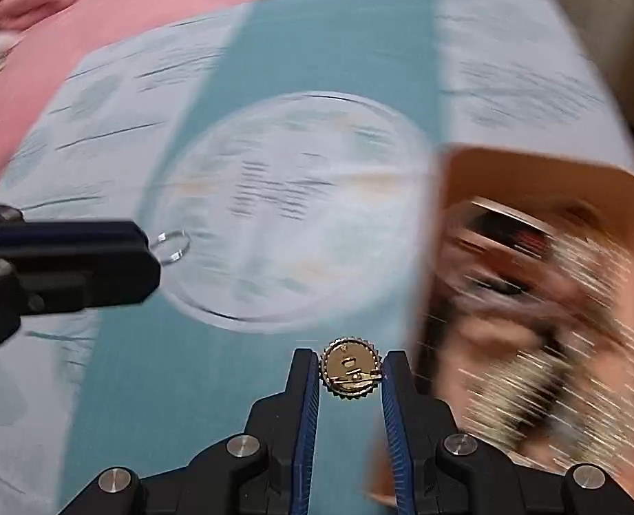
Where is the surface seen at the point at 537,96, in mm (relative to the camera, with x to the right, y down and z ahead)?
(169, -126, 279)

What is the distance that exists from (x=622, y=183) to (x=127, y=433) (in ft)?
1.039

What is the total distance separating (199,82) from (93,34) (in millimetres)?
892

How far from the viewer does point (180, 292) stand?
26.0cm

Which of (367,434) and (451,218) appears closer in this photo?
(367,434)

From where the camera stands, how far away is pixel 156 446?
0.693ft

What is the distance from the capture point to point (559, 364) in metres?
0.168

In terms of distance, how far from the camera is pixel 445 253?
0.223m

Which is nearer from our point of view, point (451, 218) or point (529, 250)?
point (529, 250)

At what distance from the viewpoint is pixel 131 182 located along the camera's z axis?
0.332m

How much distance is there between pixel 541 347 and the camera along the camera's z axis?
18.7 cm

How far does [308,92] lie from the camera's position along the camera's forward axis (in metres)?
0.334

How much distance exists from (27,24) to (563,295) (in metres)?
2.156

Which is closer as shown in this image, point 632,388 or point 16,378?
point 632,388

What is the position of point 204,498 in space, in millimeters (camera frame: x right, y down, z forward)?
(-20, 41, 63)

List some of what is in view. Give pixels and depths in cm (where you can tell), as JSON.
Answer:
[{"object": "ring", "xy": [173, 244]}, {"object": "round gold brooch", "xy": [350, 373], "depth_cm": 12.7}, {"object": "cloth-covered table", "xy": [191, 398], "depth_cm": 22.2}]

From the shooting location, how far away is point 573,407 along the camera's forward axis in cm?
16.3

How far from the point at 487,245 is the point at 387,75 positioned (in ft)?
0.597
